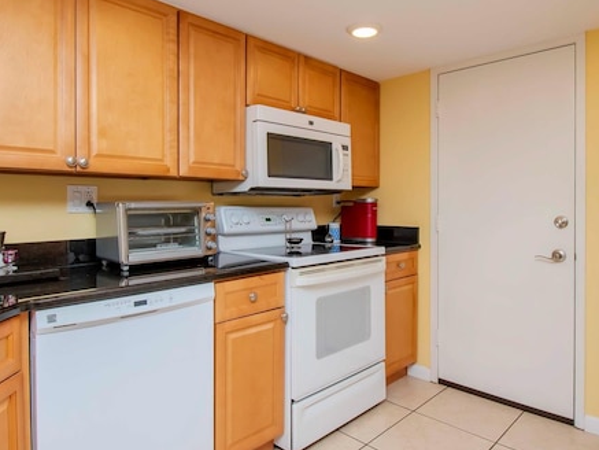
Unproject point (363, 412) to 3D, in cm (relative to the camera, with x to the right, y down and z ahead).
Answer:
(37, 105, 235)

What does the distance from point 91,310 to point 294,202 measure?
5.52 feet

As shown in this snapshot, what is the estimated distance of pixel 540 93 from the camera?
2254 millimetres

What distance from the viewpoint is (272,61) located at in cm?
225

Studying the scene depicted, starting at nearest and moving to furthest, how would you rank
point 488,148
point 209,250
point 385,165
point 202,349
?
point 202,349 < point 209,250 < point 488,148 < point 385,165

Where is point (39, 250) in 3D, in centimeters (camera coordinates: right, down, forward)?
(-111, 11, 175)

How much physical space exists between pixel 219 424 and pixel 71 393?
2.11 feet

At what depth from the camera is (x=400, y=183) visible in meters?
2.92

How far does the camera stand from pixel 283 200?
2792mm

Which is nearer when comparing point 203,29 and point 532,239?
point 203,29

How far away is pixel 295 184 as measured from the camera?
2283 mm

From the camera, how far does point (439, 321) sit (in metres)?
2.76

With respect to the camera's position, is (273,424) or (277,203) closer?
(273,424)

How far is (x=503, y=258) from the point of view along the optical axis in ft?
8.00

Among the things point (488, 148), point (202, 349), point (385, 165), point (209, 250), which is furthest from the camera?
point (385, 165)

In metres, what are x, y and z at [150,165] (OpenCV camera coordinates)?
(-0.66, -0.27, 1.79)

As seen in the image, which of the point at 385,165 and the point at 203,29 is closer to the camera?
the point at 203,29

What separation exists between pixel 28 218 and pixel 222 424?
1.20 metres

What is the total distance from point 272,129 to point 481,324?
5.76ft

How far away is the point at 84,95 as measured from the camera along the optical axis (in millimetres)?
1588

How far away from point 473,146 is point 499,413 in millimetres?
1585

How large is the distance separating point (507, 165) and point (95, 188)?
2263mm

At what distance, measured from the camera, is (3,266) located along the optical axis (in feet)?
5.18
